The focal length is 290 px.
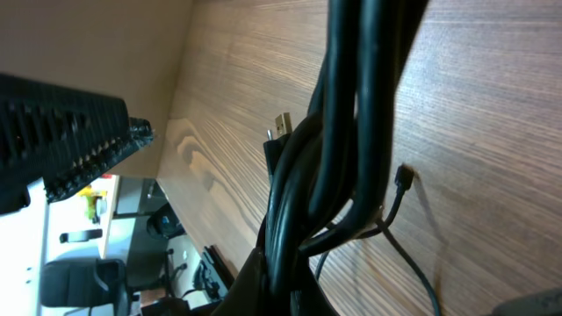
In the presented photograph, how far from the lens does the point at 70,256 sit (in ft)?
7.444

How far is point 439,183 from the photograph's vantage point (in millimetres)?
259

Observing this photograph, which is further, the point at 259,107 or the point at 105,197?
the point at 105,197

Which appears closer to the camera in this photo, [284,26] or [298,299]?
[298,299]

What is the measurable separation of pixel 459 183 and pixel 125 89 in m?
0.761

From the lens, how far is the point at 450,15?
260mm

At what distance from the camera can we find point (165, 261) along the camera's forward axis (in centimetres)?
278.8

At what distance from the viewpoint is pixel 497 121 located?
0.228 m

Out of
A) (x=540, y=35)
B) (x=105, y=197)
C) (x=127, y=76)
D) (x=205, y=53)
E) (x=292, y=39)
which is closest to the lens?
(x=540, y=35)

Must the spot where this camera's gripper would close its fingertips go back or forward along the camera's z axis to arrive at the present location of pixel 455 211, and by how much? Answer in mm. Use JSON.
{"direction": "forward", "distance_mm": 153}

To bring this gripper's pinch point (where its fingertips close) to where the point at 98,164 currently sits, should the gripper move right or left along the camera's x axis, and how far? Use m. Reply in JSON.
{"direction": "left", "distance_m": 0.115}

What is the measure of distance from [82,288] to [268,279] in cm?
283.1

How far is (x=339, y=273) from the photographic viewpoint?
13.28 inches

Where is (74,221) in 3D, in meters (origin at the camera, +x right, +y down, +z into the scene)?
(-1.477, 0.466, 2.043)

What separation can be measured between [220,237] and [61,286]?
7.954 ft

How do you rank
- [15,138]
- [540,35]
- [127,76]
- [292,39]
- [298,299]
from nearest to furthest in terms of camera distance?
[298,299] → [15,138] → [540,35] → [292,39] → [127,76]

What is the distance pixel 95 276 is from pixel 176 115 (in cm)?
216.6

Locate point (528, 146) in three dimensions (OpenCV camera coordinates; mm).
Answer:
(189, -9, 213)

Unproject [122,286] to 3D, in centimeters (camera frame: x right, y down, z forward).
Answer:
(-127.3, 105.7, 230.8)

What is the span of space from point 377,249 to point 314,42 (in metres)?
0.276

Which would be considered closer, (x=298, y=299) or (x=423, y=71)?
(x=298, y=299)

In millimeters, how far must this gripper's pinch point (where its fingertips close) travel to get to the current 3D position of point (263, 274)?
23

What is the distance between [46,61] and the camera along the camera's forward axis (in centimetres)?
62.0

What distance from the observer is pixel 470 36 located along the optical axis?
0.247m

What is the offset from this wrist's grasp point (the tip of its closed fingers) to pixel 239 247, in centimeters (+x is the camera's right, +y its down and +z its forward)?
(-6.9, 12.4, 41.0)

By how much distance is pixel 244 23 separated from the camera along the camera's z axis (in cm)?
53.3

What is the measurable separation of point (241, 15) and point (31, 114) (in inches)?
19.59
